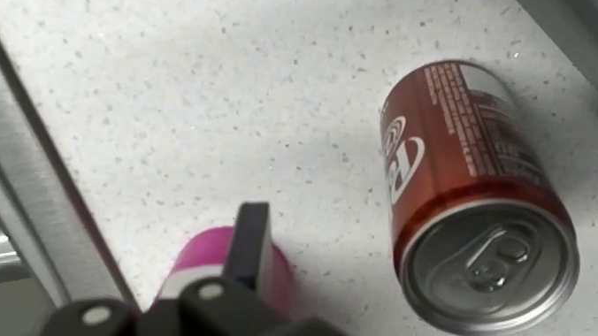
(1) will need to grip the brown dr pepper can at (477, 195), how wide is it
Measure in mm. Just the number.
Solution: 51
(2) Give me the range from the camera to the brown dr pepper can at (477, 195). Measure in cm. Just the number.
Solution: 18.2
